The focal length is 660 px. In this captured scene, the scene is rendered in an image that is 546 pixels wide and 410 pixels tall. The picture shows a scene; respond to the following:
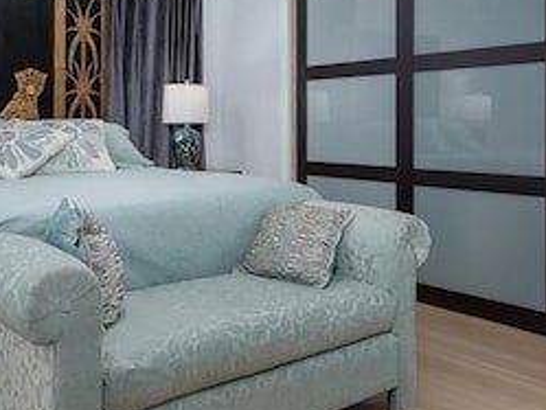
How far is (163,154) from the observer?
14.9 ft

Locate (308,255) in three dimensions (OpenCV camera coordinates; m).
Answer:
(0.12, 0.17, 2.32)

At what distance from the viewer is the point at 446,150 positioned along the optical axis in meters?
3.63

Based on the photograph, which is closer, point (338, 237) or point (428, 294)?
point (338, 237)

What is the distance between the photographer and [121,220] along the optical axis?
2.23m

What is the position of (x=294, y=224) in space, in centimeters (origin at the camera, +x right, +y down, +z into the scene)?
(7, 7, 242)

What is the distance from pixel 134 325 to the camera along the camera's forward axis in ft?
5.99

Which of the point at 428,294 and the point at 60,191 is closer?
the point at 60,191

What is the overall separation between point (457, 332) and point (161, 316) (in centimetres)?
190

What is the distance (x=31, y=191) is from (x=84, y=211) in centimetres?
47

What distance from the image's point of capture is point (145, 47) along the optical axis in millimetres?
4418

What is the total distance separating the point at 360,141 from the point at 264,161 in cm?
85

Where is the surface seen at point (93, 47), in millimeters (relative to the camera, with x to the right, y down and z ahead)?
(-1158, -1019, 4128)

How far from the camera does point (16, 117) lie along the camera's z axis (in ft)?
12.5

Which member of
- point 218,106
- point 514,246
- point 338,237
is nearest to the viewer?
point 338,237

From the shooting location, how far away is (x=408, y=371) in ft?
7.74

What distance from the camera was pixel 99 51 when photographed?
417 cm

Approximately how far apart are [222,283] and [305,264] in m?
0.29

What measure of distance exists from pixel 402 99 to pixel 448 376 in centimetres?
165

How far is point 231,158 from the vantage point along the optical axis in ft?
16.3

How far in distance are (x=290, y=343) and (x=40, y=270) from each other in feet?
2.66

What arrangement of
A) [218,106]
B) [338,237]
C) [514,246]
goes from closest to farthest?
[338,237]
[514,246]
[218,106]

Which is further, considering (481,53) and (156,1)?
(156,1)
